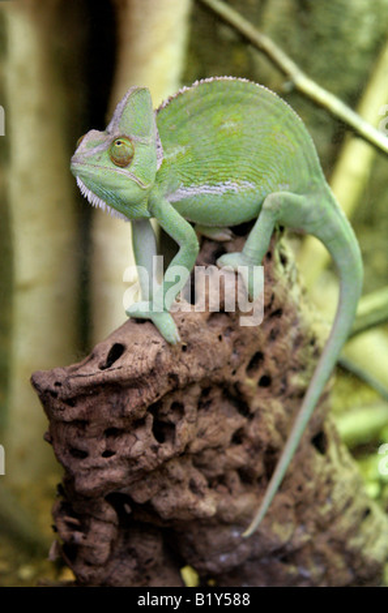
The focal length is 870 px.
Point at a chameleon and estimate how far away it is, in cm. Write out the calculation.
Position in the image: (216, 194)
Endpoints: (145, 89), (329, 374)
Apparent size = sqrt((329 - 145)**2 + (374 - 89)**2) = 339 px
True size ~ 19.0 cm
Depth = focal length * true size / apparent size = 870 * 19.0 / 339 = 48.8 cm
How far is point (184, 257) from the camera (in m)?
0.483
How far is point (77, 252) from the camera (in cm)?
51.1
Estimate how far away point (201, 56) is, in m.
0.557
